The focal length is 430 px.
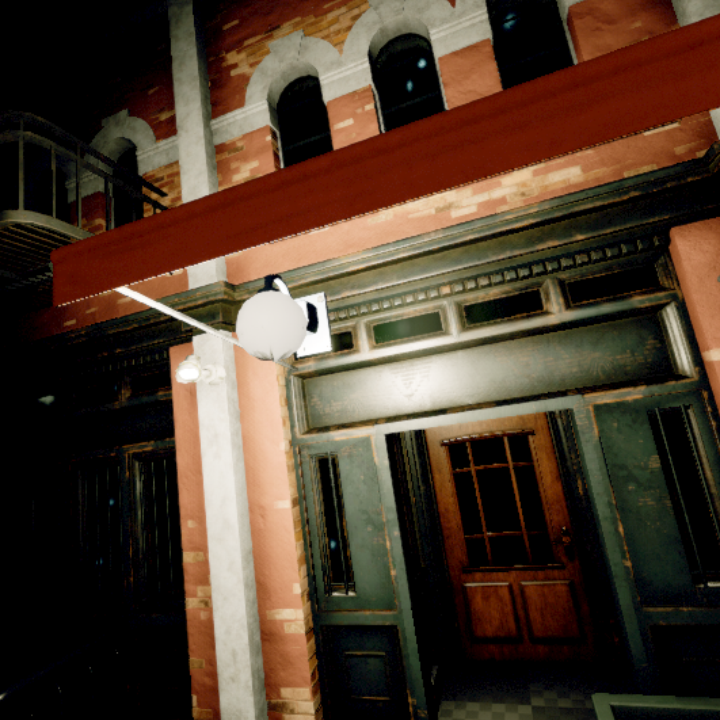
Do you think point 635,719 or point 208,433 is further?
point 208,433

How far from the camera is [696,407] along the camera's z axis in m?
2.81

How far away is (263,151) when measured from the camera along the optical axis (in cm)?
383

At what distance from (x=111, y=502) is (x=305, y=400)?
7.76ft

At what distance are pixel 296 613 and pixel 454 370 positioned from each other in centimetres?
218

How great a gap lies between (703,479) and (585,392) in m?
0.83

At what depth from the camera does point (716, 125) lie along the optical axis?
107 inches

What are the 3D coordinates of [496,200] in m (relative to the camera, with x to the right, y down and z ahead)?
(1.00, -1.18, 3.14)

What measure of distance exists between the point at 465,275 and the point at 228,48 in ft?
10.9

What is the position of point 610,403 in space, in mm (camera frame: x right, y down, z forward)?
(1683, 284, 2953)

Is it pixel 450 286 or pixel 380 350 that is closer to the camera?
pixel 450 286

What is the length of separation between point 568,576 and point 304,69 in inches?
202

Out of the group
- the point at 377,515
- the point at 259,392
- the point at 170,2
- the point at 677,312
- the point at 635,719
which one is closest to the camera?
the point at 635,719

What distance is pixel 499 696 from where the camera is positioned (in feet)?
12.3

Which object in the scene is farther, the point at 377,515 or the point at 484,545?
the point at 484,545

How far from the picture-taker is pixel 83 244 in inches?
66.0

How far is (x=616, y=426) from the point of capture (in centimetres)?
294

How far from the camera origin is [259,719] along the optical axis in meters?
3.26

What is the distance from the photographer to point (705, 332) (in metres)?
2.67

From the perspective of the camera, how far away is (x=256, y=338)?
1.79 metres

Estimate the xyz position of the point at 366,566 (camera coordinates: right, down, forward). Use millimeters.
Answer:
(50, 1559, 3392)

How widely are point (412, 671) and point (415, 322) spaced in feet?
8.17

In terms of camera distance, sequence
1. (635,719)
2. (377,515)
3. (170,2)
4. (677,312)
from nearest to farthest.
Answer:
(635,719) < (677,312) < (377,515) < (170,2)
